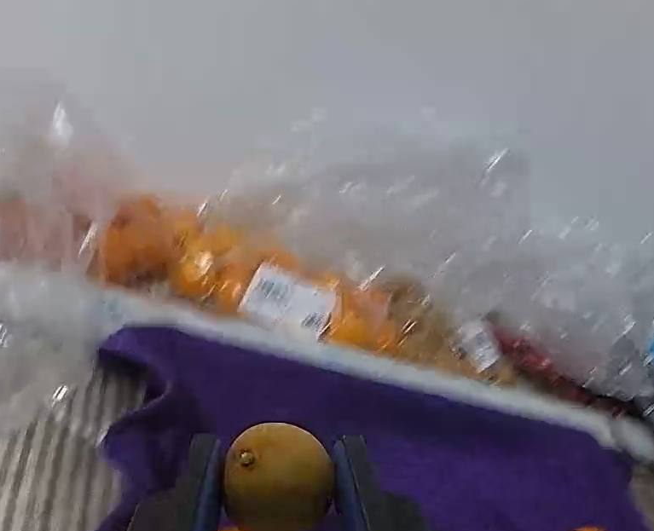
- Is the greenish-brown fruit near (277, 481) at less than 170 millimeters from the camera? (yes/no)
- yes
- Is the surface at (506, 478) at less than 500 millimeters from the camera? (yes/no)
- yes
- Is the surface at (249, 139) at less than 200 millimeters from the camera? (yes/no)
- no
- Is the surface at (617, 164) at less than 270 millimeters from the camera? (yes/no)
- no
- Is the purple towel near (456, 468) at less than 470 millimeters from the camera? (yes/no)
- yes
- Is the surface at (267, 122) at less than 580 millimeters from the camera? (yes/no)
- yes
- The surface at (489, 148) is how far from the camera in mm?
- 449 millimeters, roughly.
